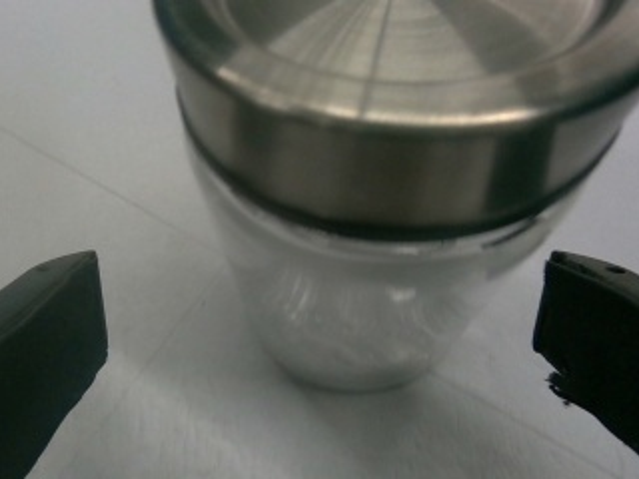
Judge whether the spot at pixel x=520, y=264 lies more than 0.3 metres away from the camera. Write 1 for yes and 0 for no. 0
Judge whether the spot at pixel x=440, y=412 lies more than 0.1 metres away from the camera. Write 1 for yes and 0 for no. 1
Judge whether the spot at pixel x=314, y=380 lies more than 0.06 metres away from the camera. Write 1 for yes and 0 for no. 1
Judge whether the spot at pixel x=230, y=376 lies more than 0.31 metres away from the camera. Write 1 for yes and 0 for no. 0
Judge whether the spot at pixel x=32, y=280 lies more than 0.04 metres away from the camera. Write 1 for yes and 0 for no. 1
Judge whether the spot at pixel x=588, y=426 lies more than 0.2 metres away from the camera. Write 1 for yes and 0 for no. 0
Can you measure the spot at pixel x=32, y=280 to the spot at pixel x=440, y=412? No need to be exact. They're about 0.11 metres apart.
